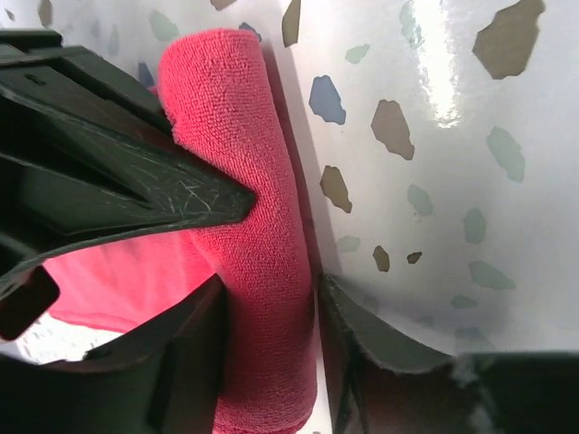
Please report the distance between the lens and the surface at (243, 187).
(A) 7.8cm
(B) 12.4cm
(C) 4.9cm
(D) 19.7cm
B

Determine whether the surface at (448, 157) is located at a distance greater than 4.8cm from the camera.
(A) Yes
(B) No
A

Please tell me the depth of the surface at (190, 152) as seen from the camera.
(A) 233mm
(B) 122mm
B

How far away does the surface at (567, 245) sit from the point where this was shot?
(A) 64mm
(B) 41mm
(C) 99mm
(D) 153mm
C

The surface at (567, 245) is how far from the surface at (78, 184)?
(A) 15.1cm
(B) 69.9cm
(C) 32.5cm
A

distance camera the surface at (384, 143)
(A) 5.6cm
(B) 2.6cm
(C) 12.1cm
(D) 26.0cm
C

